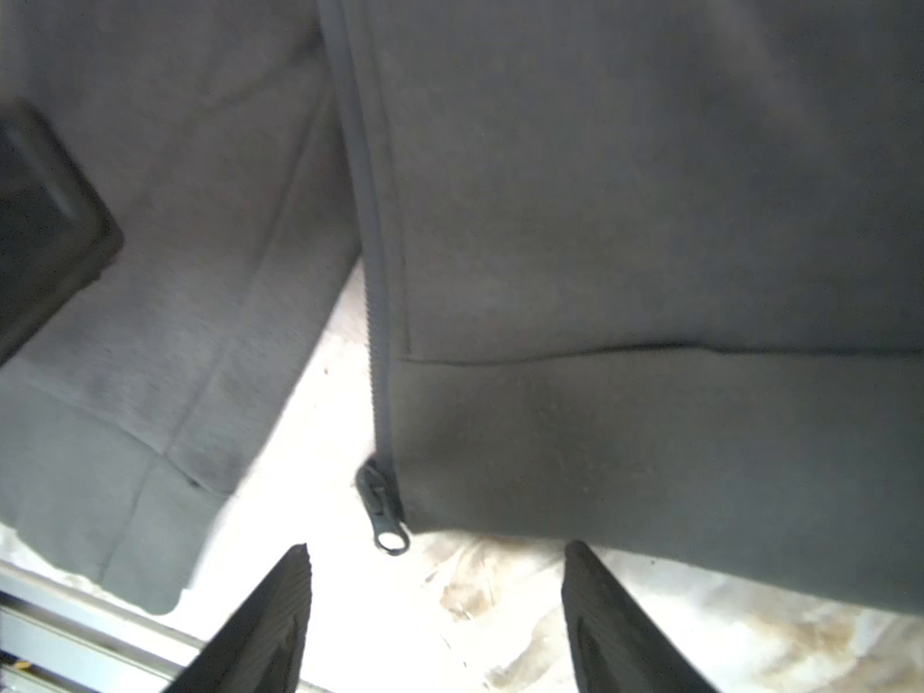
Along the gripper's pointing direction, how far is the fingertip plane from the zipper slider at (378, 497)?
The zipper slider at (378, 497) is 2.7 cm ahead.
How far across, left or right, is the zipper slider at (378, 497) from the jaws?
Roughly 1.7 cm left for the zipper slider at (378, 497).
